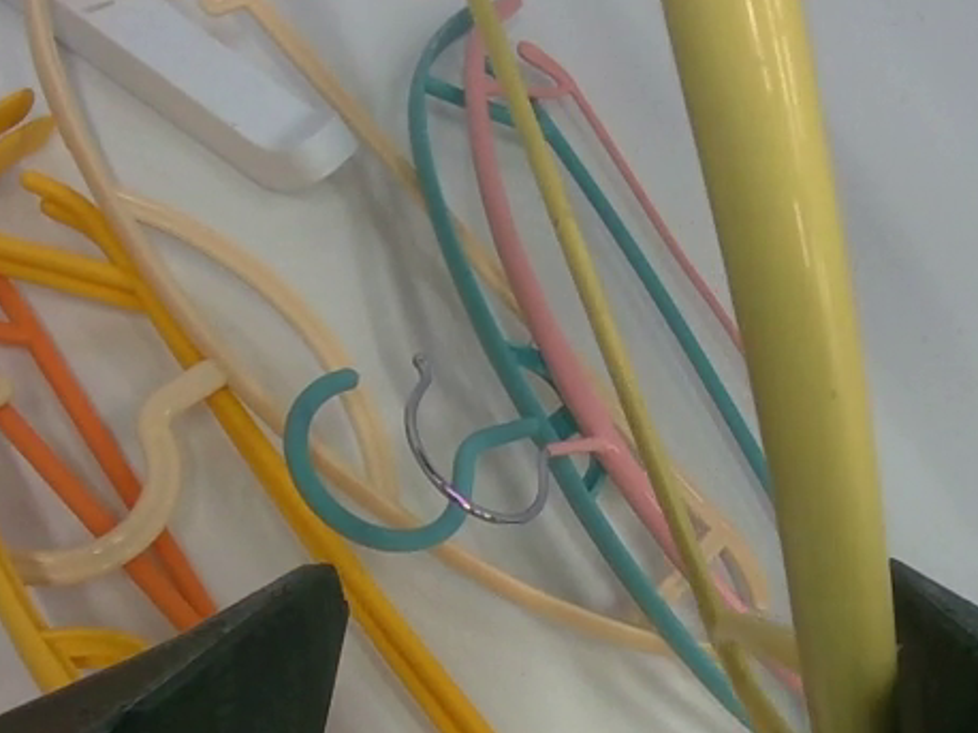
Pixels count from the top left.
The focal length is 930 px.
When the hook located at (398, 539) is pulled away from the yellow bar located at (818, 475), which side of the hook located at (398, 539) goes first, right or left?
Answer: Left
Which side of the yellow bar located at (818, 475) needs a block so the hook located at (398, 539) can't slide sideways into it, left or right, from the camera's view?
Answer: Left
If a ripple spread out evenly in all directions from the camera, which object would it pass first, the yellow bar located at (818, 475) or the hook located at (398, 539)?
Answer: The yellow bar
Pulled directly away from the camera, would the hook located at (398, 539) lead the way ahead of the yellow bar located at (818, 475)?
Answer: Yes
